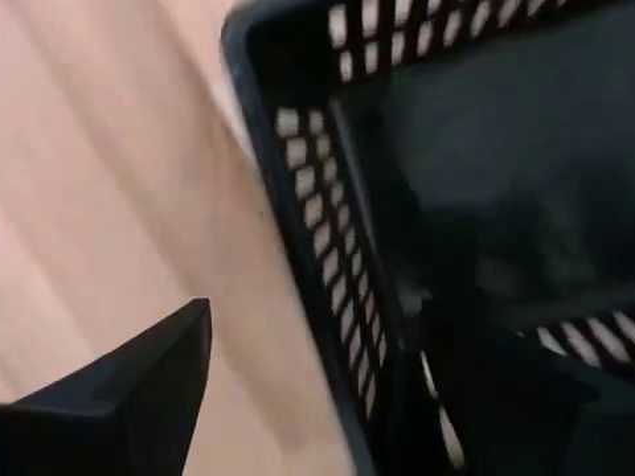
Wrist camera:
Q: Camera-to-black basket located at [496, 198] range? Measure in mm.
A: 135mm
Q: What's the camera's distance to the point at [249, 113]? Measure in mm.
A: 85mm
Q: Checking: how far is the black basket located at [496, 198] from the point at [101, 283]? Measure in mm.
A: 142mm
